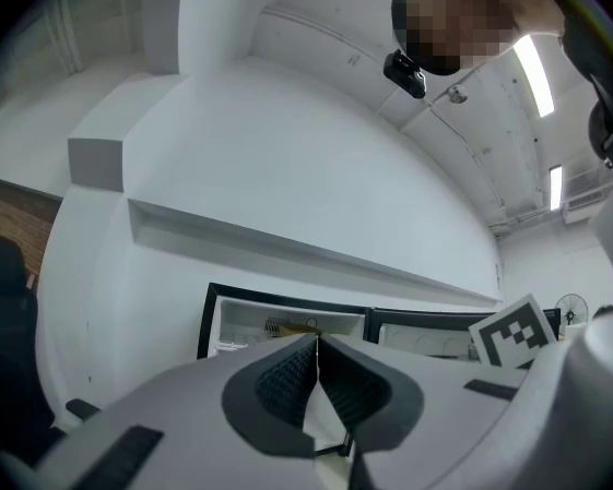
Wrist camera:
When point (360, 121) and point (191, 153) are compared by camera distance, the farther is point (360, 121).
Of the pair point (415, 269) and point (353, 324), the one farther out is point (415, 269).
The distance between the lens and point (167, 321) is fifty-four centimetres.
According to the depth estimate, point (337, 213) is eighty-three centimetres from the camera.
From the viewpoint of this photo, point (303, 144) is eighty-seven centimetres away.
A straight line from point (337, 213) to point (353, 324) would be fifty-six centimetres long.
